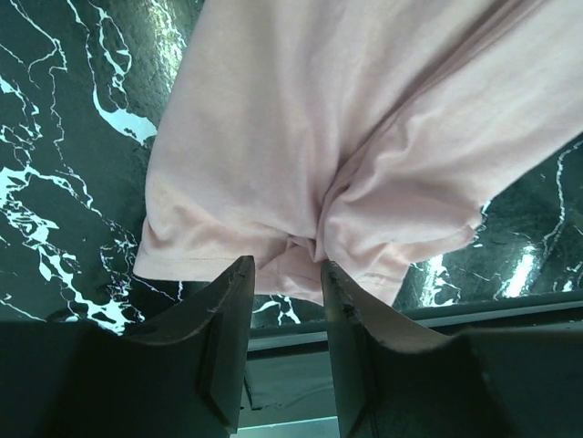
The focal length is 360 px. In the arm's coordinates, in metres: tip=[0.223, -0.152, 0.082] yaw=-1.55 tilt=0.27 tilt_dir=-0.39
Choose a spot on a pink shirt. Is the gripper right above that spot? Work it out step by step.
Pink shirt: pixel (346, 119)
Where the gripper would land: (278, 198)
Offset right in the picture ≈ 0.036 m
Offset up in the picture ≈ 0.041 m
Picture right, in the arm's axes = (cos(yaw), sin(yaw)) = (cos(-1.55), sin(-1.55)) = (0.021, -1.000)
Picture up, in the arm's axes = (-sin(yaw), cos(yaw)) = (1.000, 0.021)
Move = offset right · picture right + offset up · picture up = 0.036 · (0.021, -1.000) + 0.041 · (1.000, 0.021) = (0.042, -0.035) m
Target = tip + move = (0.223, -0.152) + (0.042, -0.035) = (0.265, -0.187) m
Distance to move = √(0.042² + (-0.035)²) = 0.055 m
Lined up (within 0.02 m)? 0.055 ≥ 0.02, so no
